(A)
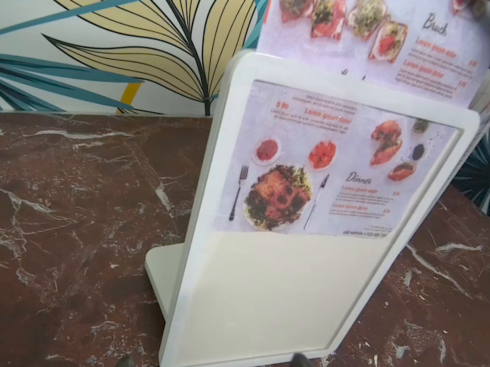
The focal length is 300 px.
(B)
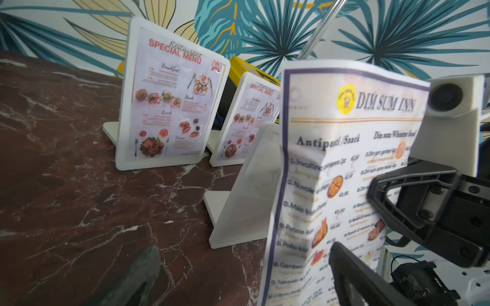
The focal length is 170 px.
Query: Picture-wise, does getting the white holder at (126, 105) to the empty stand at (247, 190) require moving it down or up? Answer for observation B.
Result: Down.
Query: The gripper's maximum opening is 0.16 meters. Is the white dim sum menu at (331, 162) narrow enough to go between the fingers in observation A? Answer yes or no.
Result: Yes.
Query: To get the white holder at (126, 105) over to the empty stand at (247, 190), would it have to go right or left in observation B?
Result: Right.
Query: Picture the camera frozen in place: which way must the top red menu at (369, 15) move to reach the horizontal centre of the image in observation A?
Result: Left.
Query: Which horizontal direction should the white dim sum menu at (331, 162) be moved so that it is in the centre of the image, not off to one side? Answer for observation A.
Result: Left.
